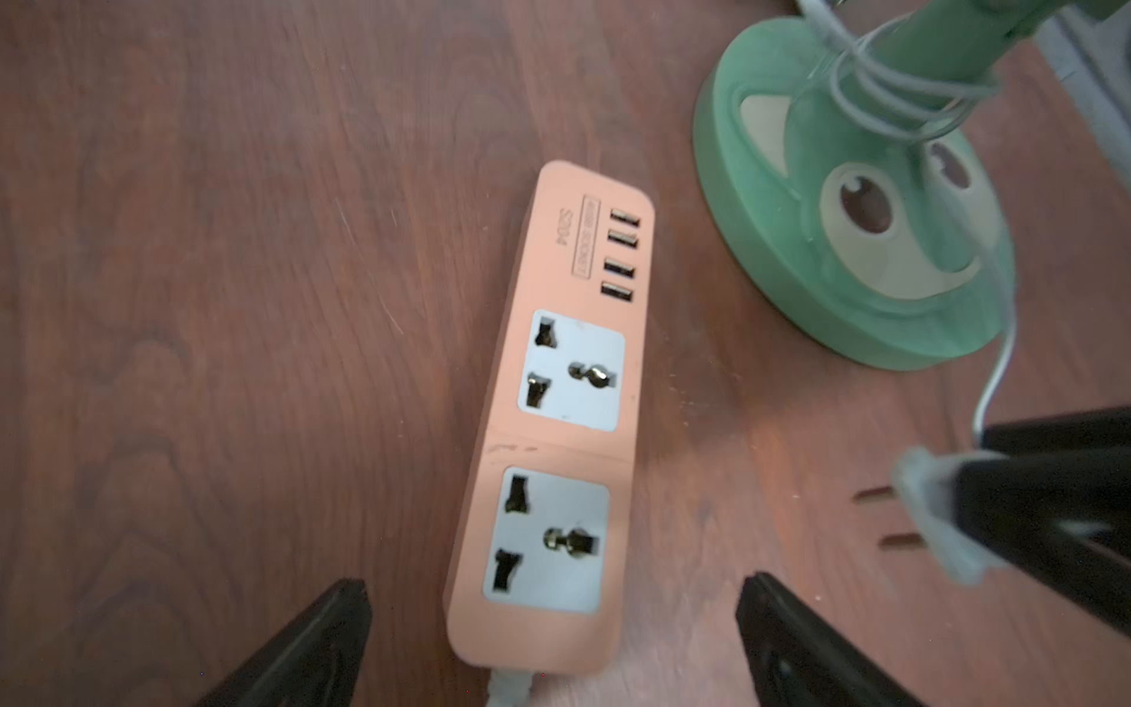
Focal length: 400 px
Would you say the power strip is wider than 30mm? yes
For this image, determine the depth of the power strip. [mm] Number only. 108
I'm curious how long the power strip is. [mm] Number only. 153
